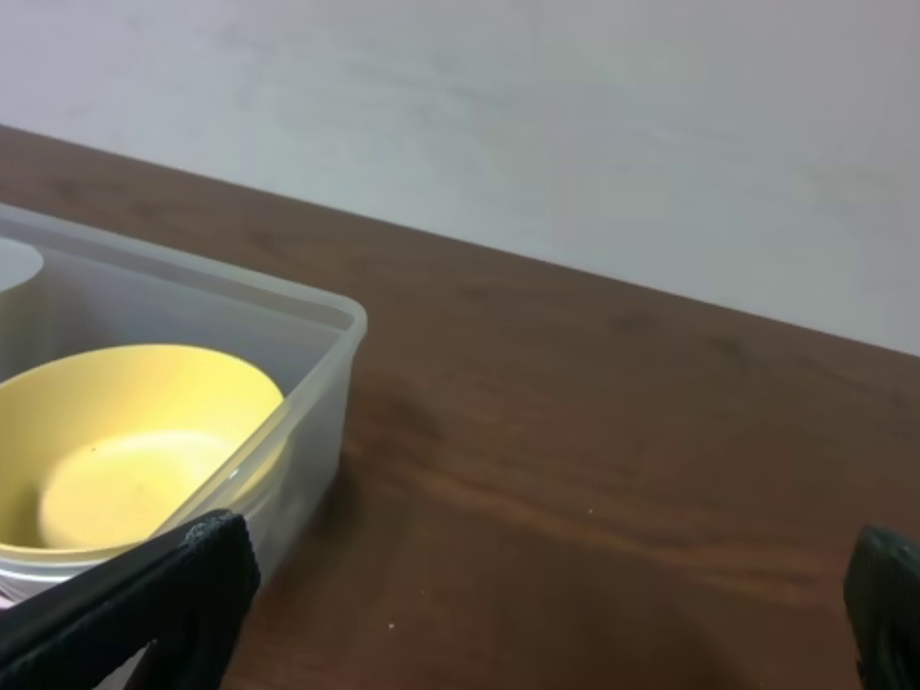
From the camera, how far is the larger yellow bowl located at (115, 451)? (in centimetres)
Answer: 26.2 cm
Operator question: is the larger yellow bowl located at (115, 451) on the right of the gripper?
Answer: No
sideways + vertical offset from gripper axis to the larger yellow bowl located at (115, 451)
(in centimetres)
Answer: Left by 18.2 cm, down by 8.0 cm
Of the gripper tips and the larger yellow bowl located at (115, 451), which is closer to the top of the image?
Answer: The larger yellow bowl located at (115, 451)
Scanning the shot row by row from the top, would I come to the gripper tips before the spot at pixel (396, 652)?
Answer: Yes
